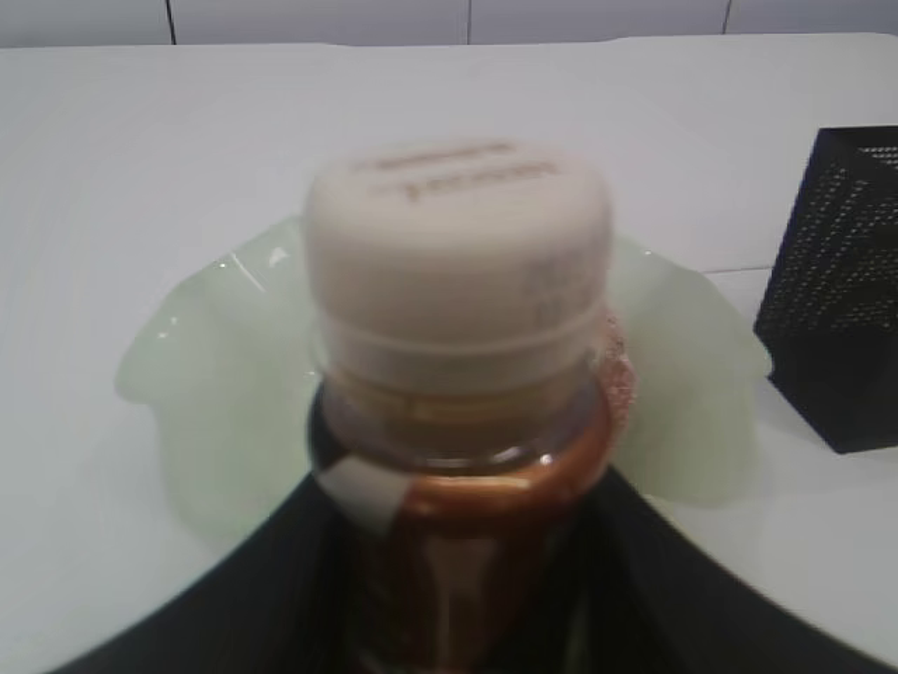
The pen holder at pixel <843, 289> has a depth from the camera of 265 mm.
In the photo, the pen holder at pixel <843, 289> is found to the right of the gripper.
